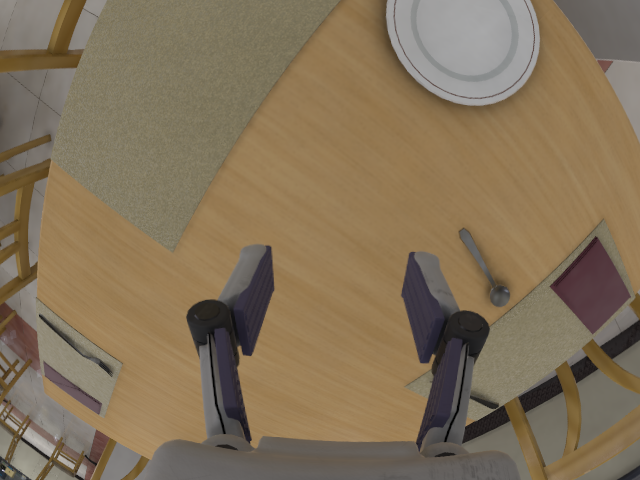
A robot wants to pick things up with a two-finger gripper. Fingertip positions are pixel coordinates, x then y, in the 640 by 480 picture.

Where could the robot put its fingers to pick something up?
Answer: [[476, 280], [498, 267]]

